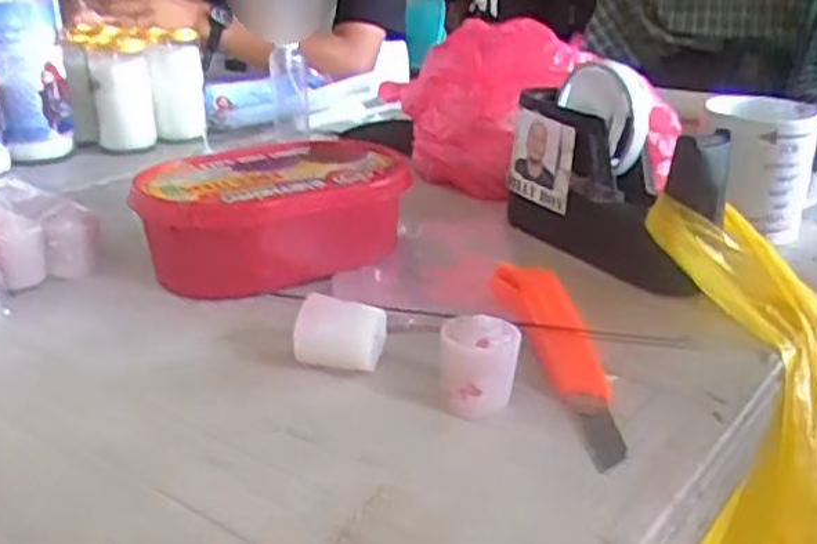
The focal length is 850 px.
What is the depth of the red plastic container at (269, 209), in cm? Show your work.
Edge pixels: (144, 232), (411, 184)
Real span ~ 18.9 cm
Span in the image = sqrt((411 - 144)**2 + (232 - 184)**2) = 271 px
Depth = focal length * real span / span in the image = 850 * 18.9 / 271 = 59.3 cm
